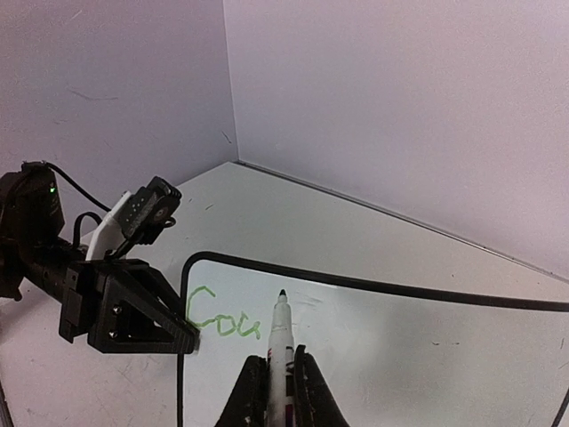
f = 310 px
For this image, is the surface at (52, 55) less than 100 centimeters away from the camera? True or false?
true

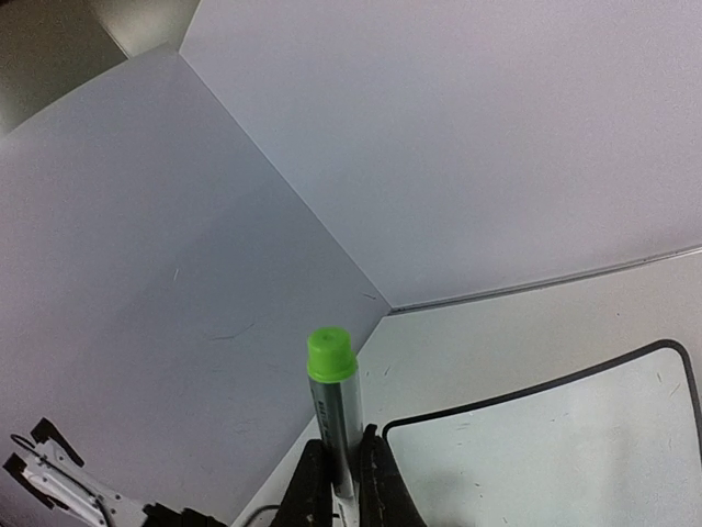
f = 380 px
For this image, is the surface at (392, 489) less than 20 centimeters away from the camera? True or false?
true

